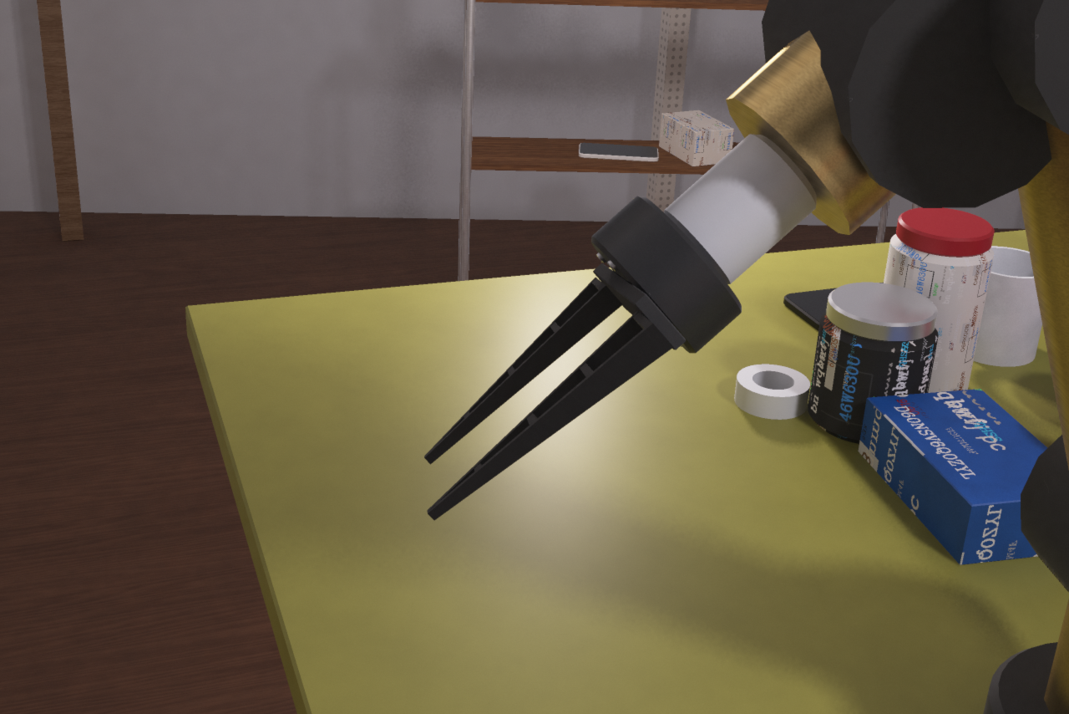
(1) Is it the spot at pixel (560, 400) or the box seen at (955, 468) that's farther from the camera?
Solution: The box seen at (955, 468).
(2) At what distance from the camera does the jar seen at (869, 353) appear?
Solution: 100.4 cm.
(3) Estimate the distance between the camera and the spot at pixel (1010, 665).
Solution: 75.5 cm.
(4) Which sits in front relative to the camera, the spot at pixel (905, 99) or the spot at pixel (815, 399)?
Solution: The spot at pixel (905, 99).
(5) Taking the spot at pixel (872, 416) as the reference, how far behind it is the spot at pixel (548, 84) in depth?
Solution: 292.0 cm.
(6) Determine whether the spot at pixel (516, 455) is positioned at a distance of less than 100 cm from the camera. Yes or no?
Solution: Yes.
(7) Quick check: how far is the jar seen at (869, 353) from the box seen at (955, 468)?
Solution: 11.6 cm.
